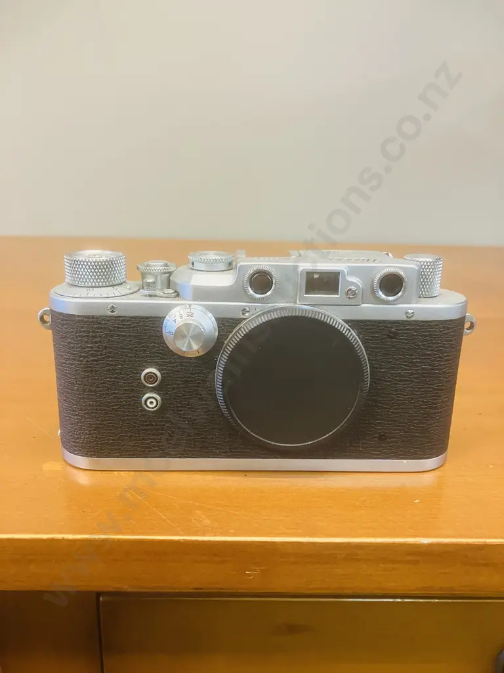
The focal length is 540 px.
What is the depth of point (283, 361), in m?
0.159
